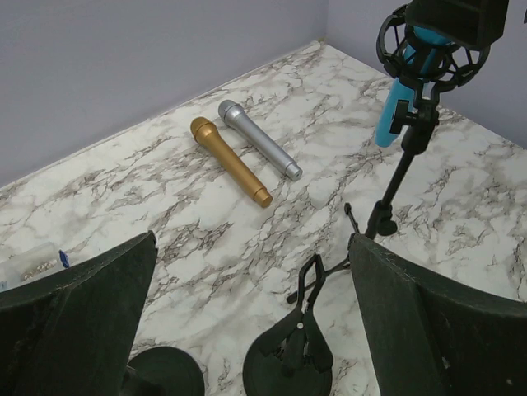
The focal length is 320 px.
<question>Okay so which is closer to the fingers, the blue microphone or the clip stand @ (288, 362)?
A: the blue microphone
B: the clip stand</question>
<answer>B</answer>
